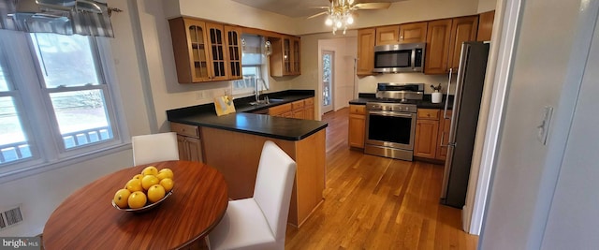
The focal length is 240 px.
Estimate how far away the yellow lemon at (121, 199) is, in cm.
111.4
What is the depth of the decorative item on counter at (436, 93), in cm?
344.9
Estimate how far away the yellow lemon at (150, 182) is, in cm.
120.5
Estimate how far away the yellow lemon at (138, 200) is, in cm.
110.5
